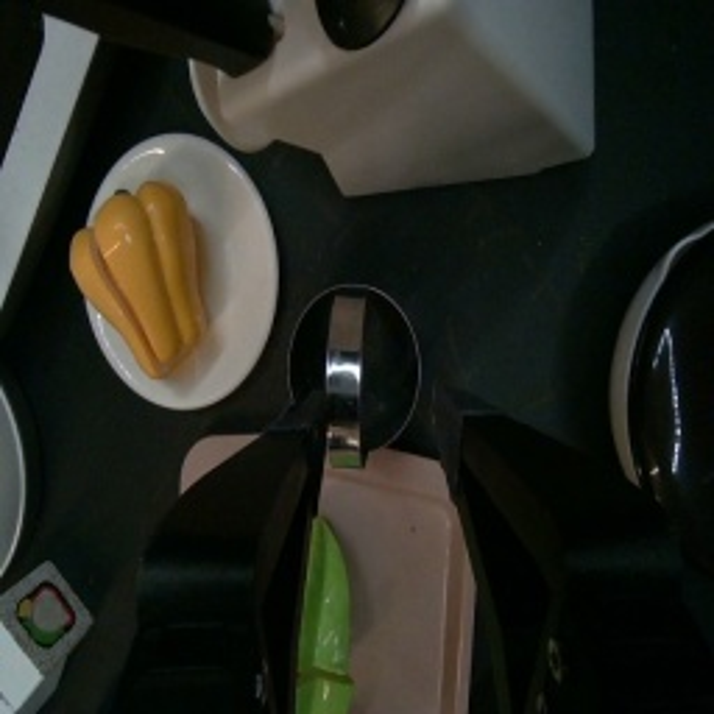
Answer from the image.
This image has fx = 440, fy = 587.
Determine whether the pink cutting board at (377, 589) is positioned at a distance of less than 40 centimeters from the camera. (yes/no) yes
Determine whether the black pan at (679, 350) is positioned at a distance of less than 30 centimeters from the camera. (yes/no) yes
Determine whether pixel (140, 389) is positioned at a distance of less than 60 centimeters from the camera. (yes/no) yes
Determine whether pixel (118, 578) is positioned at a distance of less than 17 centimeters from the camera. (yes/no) no
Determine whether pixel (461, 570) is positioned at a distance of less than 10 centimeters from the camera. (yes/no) no
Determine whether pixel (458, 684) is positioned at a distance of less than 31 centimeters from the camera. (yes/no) yes
